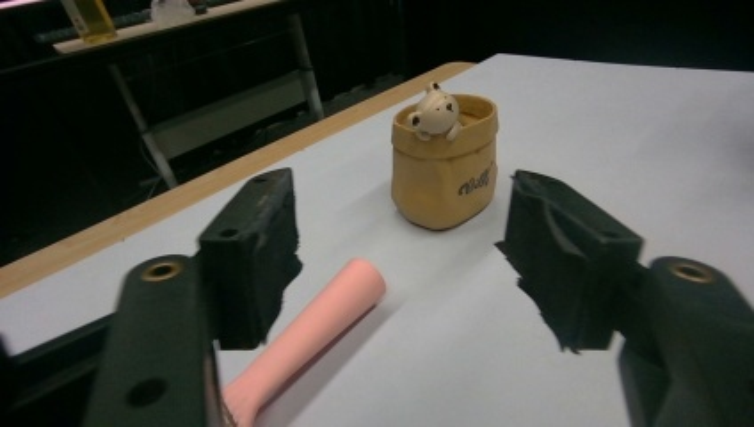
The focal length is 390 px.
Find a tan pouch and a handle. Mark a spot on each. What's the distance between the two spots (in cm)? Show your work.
Tan pouch: at (445, 164), depth: about 25.9 cm
Handle: at (306, 331), depth: about 20.1 cm
Gap across the image: about 12.6 cm
Depth gap = 25.9 - 20.1 = 5.8 cm
Total distance = sqrt(gap across the image^2 + depth gap^2) = sqrt(12.6^2 + 5.8^2) = 13.9 cm
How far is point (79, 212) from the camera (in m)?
1.419
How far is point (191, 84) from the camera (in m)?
1.566
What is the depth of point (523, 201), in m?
0.095
